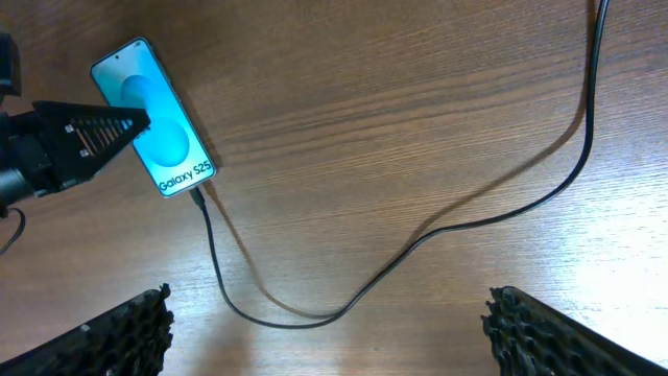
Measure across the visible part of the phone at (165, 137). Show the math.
Real size ≈ 15.0 cm
Endpoints: (115, 51), (194, 186)
Size in pixels = √((194 − 115)² + (186 − 51)²) = 156 px
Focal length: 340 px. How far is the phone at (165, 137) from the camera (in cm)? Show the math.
Depth = focal length × real size ÷ size in pixels = 340 × 15.0 ÷ 156 = 32.7 cm
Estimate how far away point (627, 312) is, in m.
0.285
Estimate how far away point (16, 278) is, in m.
0.527
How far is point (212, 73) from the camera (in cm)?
32.0
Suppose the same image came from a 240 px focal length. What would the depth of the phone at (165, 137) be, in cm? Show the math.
Depth = focal length × real size ÷ size in pixels = 240 × 15.0 ÷ 156 = 23.1 cm
